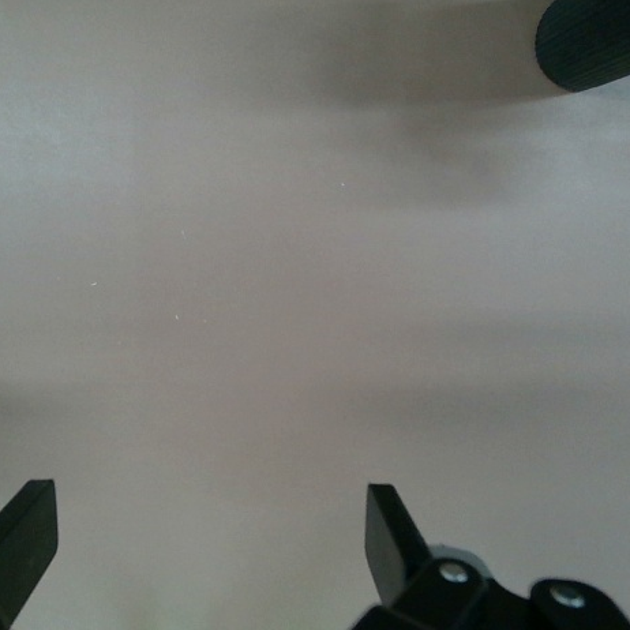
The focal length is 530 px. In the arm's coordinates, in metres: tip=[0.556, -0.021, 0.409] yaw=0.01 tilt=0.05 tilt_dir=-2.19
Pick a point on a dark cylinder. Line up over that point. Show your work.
Dark cylinder: pixel (617, 26)
Going straight down, the gripper lands at: (248, 301)
Gap right in the image ≈ 0.280 m
Gap up in the image ≈ 0.224 m
Image right, in the arm's axes = (cos(yaw), sin(yaw)) = (cos(0.01), sin(0.01)) = (1.000, 0.010)
Image up, in the arm's axes = (-sin(yaw), cos(yaw)) = (-0.010, 1.000)
Move = gap right × image right + gap up × image up = 0.280 × (1.000, 0.010) + 0.224 × (-0.010, 1.000) = (0.278, 0.227) m
Target = tip + move = (0.556, -0.021) + (0.278, 0.227) = (0.834, 0.206) m
Distance to move = √(0.278² + 0.227²) = 0.359 m
Already lined up (within 0.02 m)? 0.359 ≥ 0.02, so no
